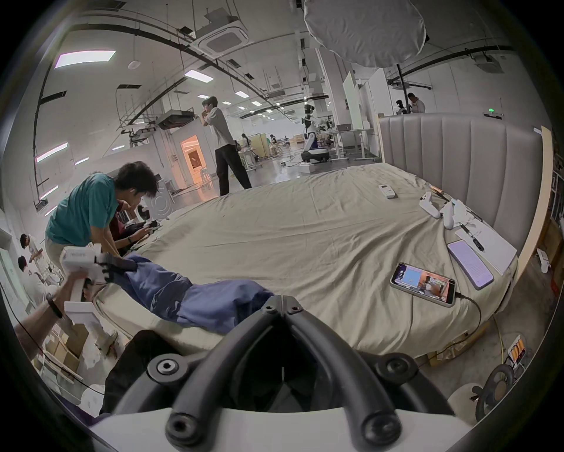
Seen from the camera, the point at <263, 181> lies at a depth of 3.7 metres.
The vector from the point at <305, 173> to the point at <235, 117> has a length of 5.4 metres.
Between the point at <201, 164> and the point at <305, 173>, the nearer to the camera turns out to be the point at <305, 173>.
Looking at the point at <268, 260> and the point at <282, 282>, the one further back is the point at <268, 260>.
The point at <235, 117> is at a depth of 6.3 metres.
From the lens, the point at <259, 101> is about 6.0 metres away.
